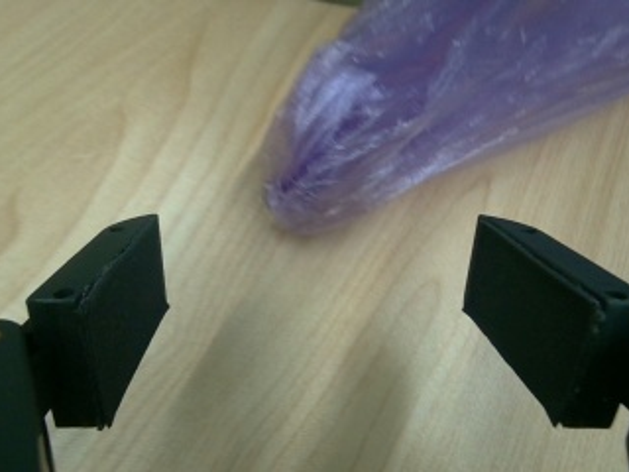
<question>Give the depth of the spot at pixel (523,408) relative to the camera.</question>
<answer>Around 12.4 centimeters</answer>
<question>Please determine how far apart the spot at pixel (50,317) and the spot at pixel (2,282) are.</question>
<answer>Around 7.8 centimeters</answer>
<question>the camera and the spot at pixel (205,191) less than 10 centimeters apart? (Y/N)</question>
<answer>N</answer>
<question>Distance of the spot at pixel (2,282) from the lens?</question>
<answer>Around 12.0 centimeters</answer>
